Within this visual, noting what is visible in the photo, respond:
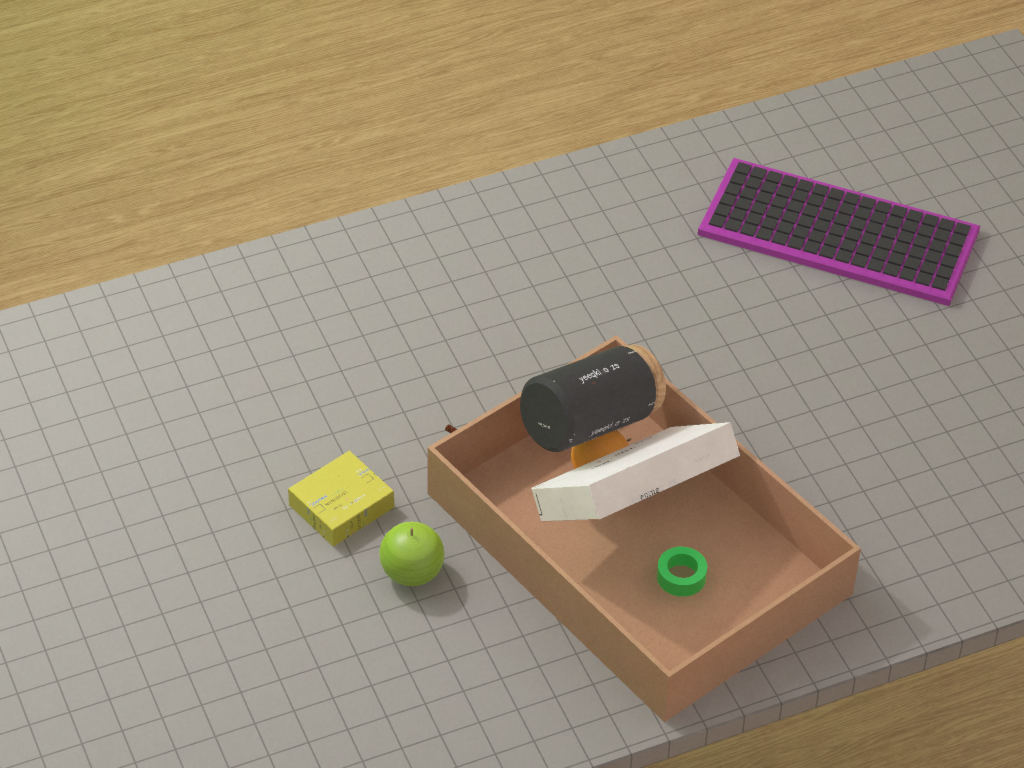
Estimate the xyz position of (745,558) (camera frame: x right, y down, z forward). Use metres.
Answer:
(0.243, 0.182, 3.006)

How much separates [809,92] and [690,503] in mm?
680

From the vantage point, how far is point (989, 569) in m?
3.006

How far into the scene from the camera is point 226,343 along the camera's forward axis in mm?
3203

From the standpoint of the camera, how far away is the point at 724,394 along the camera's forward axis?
3.166m

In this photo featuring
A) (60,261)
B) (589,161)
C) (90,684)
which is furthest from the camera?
(60,261)

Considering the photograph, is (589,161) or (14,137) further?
(14,137)

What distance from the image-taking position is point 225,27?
4578 millimetres

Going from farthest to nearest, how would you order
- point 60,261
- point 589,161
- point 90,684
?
point 60,261 > point 589,161 > point 90,684

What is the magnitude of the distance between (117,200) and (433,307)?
118.8 centimetres

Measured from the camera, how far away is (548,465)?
3.088 metres

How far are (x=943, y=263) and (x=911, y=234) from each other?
0.056 meters

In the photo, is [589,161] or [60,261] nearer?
[589,161]

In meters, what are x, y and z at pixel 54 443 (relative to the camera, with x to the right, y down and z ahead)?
(-0.492, 0.064, 3.099)

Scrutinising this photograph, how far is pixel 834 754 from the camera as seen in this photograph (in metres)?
3.653

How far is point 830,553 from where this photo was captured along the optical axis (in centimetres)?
296.8

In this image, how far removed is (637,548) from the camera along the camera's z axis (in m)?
3.012

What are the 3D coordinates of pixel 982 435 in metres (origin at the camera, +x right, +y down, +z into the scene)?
(0.511, 0.056, 3.133)

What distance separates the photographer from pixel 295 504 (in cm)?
303.2

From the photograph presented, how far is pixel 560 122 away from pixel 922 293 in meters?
1.279

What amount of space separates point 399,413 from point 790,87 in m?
1.560

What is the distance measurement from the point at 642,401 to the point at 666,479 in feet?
0.356
